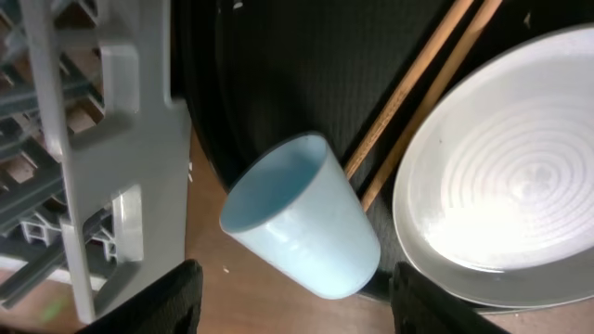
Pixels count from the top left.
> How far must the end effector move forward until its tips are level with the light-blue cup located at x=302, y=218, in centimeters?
about 4.8 cm
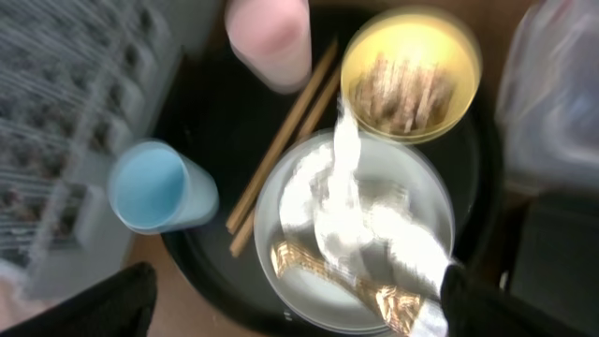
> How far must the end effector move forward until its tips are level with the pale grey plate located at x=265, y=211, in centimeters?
about 20.1 cm
